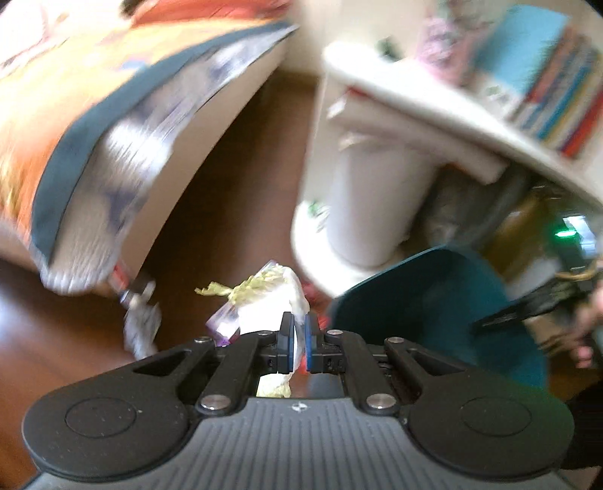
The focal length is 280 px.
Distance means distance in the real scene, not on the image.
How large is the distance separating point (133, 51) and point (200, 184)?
0.425m

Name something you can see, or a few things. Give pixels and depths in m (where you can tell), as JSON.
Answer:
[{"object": "grey crumpled wad", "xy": [141, 328], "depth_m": 0.442}, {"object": "yellow-green frill", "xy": [252, 286]}, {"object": "teal bin", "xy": [433, 301]}]

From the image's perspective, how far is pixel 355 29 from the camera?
37.1 centimetres

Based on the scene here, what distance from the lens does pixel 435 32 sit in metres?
0.304

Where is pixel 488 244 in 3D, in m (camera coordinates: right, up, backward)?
(0.401, 0.015, -0.491)

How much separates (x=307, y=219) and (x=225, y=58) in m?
0.428

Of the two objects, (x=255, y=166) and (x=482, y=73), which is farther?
(x=255, y=166)

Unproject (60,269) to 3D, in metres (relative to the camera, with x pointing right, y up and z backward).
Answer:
(-0.266, -0.021, -0.226)

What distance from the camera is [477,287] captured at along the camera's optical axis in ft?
1.049

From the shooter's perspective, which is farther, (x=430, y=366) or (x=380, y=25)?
(x=380, y=25)

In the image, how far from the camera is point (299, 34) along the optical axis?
3.651 feet

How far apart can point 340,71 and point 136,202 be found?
1.009 feet

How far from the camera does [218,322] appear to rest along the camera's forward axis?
0.471 meters

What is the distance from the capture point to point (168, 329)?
48.0 cm

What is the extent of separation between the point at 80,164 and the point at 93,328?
1.294ft

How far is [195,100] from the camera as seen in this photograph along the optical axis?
0.385 meters

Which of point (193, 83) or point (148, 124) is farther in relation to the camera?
point (193, 83)

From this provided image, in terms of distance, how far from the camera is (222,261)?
599 mm
